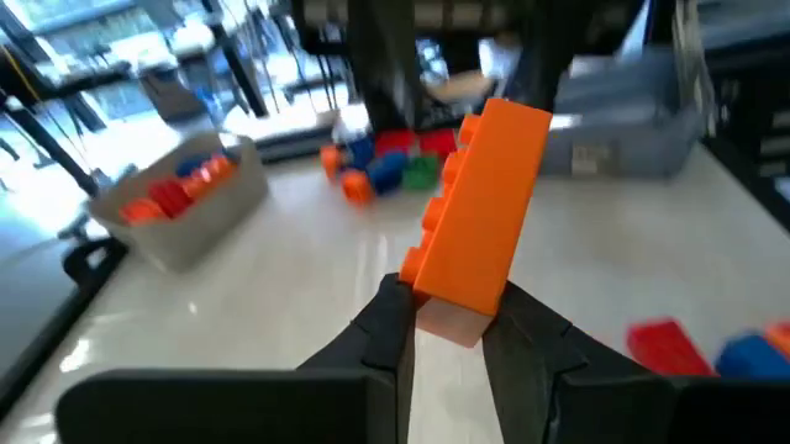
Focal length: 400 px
Project the centers of the blue block at (749, 359) and the long orange plastic brick at (457, 267) onto the image's horizontal axis. Which end of the resulting interval, left or right, comes from the blue block at (749, 359)? Right
If the long orange plastic brick at (457, 267) drifted to the left in the image, would it gain clearance from the blue block at (749, 359)? Yes
If they were exactly equal in size, which would fill less of the frame: the blue block at (749, 359) or the long orange plastic brick at (457, 267)? The blue block
For a loop over y counting up from 0 in top-left-origin pixel coordinates, which is reached first, the long orange plastic brick at (457, 267) or the blue block at (749, 359)? The long orange plastic brick
